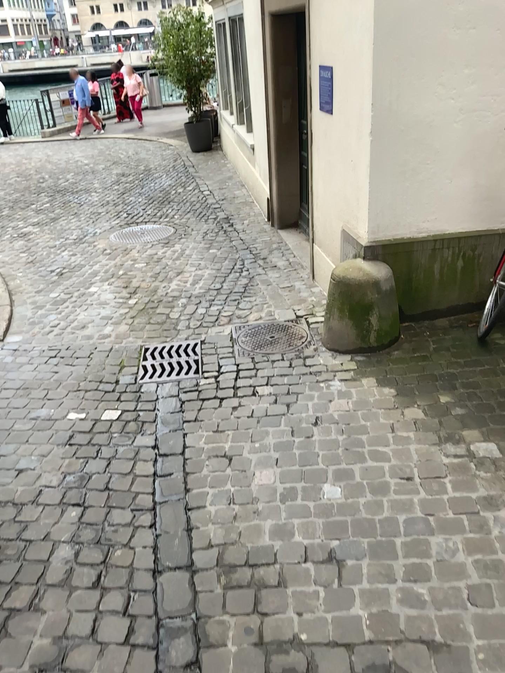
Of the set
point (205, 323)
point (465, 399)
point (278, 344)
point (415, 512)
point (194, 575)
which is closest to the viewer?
point (194, 575)

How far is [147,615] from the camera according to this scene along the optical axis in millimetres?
1771

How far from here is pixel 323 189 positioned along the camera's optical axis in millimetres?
3875

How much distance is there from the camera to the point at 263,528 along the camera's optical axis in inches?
81.1

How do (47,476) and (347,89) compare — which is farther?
(347,89)

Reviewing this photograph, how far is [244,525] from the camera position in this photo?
6.85 feet

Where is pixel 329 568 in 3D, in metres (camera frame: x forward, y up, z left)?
(1.86, -0.79, -0.26)

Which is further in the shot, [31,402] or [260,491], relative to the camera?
[31,402]

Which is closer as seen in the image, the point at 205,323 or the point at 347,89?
the point at 347,89

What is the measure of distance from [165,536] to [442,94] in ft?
8.42

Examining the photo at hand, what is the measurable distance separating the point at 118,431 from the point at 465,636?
1.76 metres

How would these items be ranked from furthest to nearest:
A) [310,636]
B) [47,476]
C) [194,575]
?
1. [47,476]
2. [194,575]
3. [310,636]

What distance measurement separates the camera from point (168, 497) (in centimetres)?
230

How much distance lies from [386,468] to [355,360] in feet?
3.28

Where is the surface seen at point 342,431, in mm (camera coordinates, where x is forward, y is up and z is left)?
(2594, -472, -419)

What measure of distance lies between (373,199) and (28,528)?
239 cm

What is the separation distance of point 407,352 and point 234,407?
1065 mm

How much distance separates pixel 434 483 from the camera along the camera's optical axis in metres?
2.19

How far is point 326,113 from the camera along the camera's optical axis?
3.54 metres

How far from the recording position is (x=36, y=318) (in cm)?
410

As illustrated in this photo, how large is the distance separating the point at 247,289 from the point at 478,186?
1885 mm

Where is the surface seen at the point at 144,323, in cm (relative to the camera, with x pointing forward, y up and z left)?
(398, 4, 76)

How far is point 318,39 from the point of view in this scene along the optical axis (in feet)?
11.4
